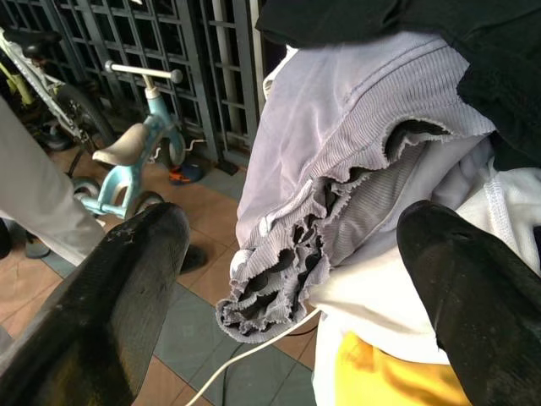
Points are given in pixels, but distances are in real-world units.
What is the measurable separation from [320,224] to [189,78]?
3.619 feet

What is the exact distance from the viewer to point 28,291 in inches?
38.31

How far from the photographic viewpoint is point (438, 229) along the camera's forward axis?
0.08m

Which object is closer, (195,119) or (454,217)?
(454,217)

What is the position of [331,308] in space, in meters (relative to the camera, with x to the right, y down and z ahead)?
(0.035, 0.066, 0.211)

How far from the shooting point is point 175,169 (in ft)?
4.02

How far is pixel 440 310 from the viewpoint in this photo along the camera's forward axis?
81 millimetres

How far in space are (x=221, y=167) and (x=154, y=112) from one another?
11.57 inches

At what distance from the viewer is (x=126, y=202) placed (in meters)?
1.03

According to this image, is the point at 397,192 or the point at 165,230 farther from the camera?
the point at 397,192

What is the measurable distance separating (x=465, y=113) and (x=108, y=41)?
1412 millimetres

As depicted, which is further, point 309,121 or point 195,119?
point 195,119

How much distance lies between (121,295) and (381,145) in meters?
0.12

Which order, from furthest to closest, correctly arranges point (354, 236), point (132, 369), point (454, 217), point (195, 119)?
1. point (195, 119)
2. point (354, 236)
3. point (454, 217)
4. point (132, 369)

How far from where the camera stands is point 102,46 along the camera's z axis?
1278mm

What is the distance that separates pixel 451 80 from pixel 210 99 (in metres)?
1.07

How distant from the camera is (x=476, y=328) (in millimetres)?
69

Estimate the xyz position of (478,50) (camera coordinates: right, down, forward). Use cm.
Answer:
(8.0, -5.9, 13.5)

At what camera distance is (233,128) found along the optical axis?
119.9 cm

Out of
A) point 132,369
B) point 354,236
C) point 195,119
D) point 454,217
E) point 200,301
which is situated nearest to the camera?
point 132,369

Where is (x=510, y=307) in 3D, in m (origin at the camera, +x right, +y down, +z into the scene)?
(0.042, 0.019, 0.061)

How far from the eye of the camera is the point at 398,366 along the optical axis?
20.5cm

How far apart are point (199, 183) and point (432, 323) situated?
3.883 ft
